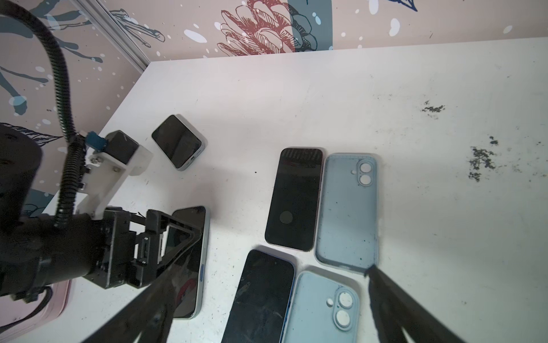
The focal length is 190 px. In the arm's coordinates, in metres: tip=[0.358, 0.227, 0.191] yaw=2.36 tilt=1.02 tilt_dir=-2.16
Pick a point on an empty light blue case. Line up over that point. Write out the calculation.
Empty light blue case: pixel (323, 309)
Going straight down, the gripper lands at: (315, 286)
Offset right in the image ≈ 0.007 m
Offset up in the image ≈ -0.023 m
Image right, in the arm's axes = (cos(yaw), sin(yaw)) = (cos(2.36), sin(2.36)) = (-0.710, 0.704)
Image up, in the arm's axes = (-sin(yaw), cos(yaw)) = (-0.704, -0.710)
Move = offset right × image right + offset up × image up = 0.007 × (-0.710, 0.704) + (-0.023) × (-0.704, -0.710) = (0.011, 0.021) m
Goal = tip + move = (0.358, 0.227) + (0.011, 0.021) = (0.369, 0.248) m
Distance to move = √(0.011² + 0.021²) = 0.024 m
Lined up before the move (within 0.02 m)? 0.024 ≥ 0.02, so no
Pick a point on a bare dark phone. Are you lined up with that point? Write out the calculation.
Bare dark phone: pixel (261, 297)
Going straight down, the gripper lands at: (315, 286)
Offset right in the image ≈ -0.069 m
Offset up in the image ≈ -0.012 m
Image right, in the arm's axes = (cos(yaw), sin(yaw)) = (cos(2.36), sin(2.36)) = (-0.710, 0.704)
Image up, in the arm's axes = (-sin(yaw), cos(yaw)) = (-0.704, -0.710)
Move = offset right × image right + offset up × image up = -0.069 × (-0.710, 0.704) + (-0.012) × (-0.704, -0.710) = (0.057, -0.040) m
Goal = tip + move = (0.358, 0.227) + (0.057, -0.040) = (0.415, 0.187) m
Distance to move = √(0.057² + (-0.040)²) = 0.070 m
Lined up (within 0.02 m)? 0.070 ≥ 0.02, so no
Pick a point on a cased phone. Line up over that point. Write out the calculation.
Cased phone: pixel (177, 142)
Going straight down, the gripper lands at: (315, 286)
Offset right in the image ≈ -0.268 m
Offset up in the image ≈ 0.250 m
Image right, in the arm's axes = (cos(yaw), sin(yaw)) = (cos(2.36), sin(2.36)) = (-0.710, 0.704)
Image up, in the arm's axes = (-sin(yaw), cos(yaw)) = (-0.704, -0.710)
Move = offset right × image right + offset up × image up = -0.268 × (-0.710, 0.704) + 0.250 × (-0.704, -0.710) = (0.014, -0.366) m
Goal = tip + move = (0.358, 0.227) + (0.014, -0.366) = (0.372, -0.139) m
Distance to move = √(0.014² + (-0.366)²) = 0.366 m
Lined up before the move (within 0.02 m)? 0.366 ≥ 0.02, so no
